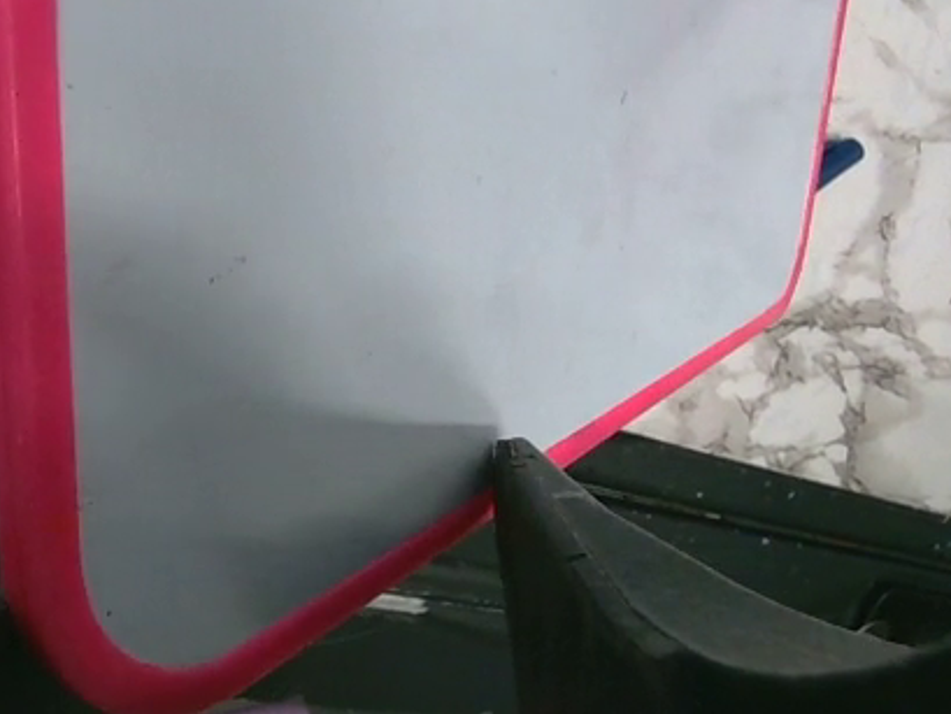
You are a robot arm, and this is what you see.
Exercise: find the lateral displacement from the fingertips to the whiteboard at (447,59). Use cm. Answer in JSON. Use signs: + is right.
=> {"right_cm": 1.7}
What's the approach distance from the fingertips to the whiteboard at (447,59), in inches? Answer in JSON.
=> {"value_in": 0.9}
